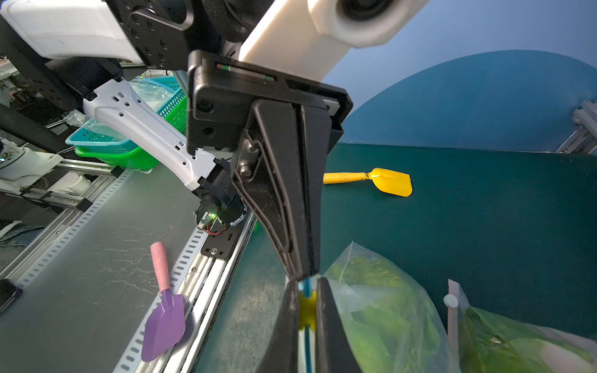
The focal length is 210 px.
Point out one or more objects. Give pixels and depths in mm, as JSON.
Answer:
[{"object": "yellow slider", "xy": [307, 306], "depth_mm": 88}]

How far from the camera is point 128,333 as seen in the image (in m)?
0.385

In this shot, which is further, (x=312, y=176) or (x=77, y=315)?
(x=77, y=315)

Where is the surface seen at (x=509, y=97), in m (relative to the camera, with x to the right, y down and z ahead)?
(0.487, -0.167, 0.482)

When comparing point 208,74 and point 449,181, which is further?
point 449,181

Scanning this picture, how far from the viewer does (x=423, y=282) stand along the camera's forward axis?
0.367 metres

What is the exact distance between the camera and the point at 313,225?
0.335 feet

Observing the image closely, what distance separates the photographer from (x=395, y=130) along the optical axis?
0.601 metres

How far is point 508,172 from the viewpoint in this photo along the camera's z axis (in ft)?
1.590

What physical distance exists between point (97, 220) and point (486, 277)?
2.981ft

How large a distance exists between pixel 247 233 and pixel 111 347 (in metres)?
0.293

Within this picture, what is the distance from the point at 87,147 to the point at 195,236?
0.454 meters

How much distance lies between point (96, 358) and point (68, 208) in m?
0.470

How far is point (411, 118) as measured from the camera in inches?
22.42

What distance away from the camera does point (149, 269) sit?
46.0 centimetres

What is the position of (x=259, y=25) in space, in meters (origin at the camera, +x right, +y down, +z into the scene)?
(-0.020, -0.069, 0.104)

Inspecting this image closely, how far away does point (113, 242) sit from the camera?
1.717 ft

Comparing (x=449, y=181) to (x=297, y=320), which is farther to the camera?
(x=449, y=181)
